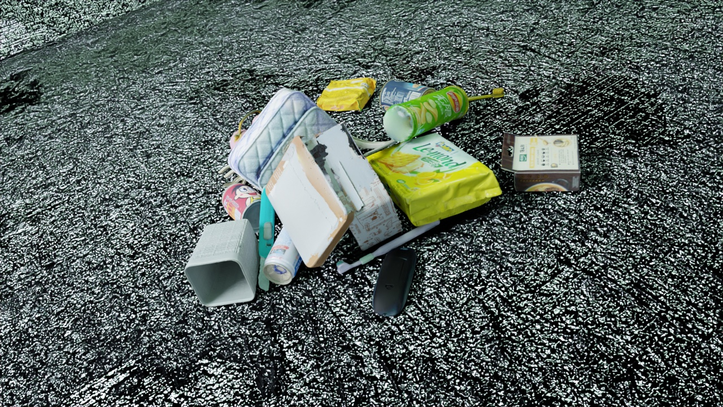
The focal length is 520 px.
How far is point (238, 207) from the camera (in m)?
0.928
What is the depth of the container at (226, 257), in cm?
84.0
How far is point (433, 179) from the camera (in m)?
0.873
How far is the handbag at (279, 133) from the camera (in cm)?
96.3
